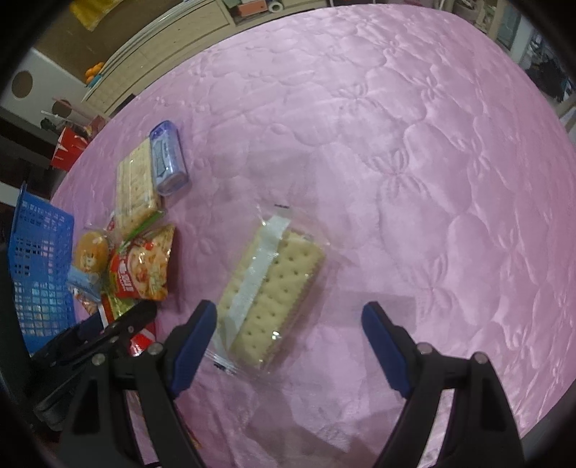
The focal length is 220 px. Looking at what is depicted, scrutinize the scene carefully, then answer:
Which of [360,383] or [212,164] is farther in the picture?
[212,164]

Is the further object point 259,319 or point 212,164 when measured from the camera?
point 212,164

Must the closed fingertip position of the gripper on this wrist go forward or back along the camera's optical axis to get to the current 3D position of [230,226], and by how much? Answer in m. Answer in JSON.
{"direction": "forward", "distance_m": 0.034}

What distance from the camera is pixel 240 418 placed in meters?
0.136

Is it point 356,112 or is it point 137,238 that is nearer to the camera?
point 356,112

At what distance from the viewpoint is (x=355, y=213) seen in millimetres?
140

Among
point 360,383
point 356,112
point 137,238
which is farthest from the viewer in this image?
point 137,238

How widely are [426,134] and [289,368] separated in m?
0.201

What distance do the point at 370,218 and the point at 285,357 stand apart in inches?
4.30

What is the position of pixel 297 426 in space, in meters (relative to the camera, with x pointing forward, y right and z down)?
(0.123, 0.007, 0.136)

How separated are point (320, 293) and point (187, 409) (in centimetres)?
17.0

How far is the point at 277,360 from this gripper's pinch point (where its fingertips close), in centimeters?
4.5

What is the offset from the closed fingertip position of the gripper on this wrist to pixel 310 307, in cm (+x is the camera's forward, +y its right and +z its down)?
(0.8, 1.2, 0.4)

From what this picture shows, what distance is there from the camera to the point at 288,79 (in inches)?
6.79

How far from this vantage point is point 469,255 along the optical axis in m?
0.111

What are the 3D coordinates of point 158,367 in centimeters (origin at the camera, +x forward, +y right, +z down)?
(6.2, -4.9, 4.6)

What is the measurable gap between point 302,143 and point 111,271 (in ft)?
0.716

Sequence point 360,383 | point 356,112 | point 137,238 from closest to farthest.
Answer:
1. point 360,383
2. point 356,112
3. point 137,238

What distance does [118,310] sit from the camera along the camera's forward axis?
0.169 metres

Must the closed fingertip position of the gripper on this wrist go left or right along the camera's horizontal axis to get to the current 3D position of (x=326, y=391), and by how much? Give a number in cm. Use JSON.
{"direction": "right", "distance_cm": 2.4}

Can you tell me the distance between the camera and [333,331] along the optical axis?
0.433ft

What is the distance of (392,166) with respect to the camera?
136mm

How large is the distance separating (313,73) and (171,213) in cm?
19.1

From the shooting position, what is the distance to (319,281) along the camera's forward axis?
139 millimetres

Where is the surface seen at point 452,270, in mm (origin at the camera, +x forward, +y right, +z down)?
(114, 107, 17)

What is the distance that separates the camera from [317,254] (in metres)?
0.125

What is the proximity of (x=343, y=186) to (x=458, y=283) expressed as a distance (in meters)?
0.104
